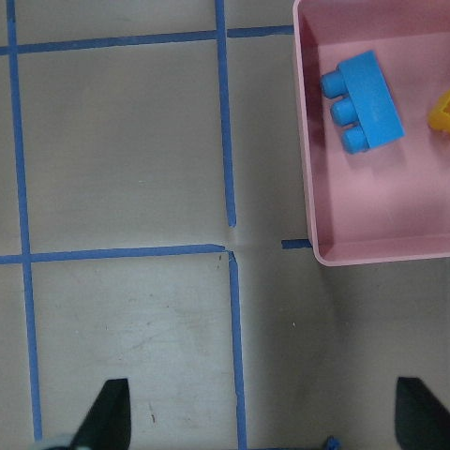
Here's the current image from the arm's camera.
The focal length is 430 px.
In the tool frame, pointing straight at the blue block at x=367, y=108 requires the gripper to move up.
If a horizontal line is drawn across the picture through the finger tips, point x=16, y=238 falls above it.
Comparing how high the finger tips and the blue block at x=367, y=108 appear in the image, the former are lower.
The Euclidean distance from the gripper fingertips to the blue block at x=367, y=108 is 36.1 centimeters.
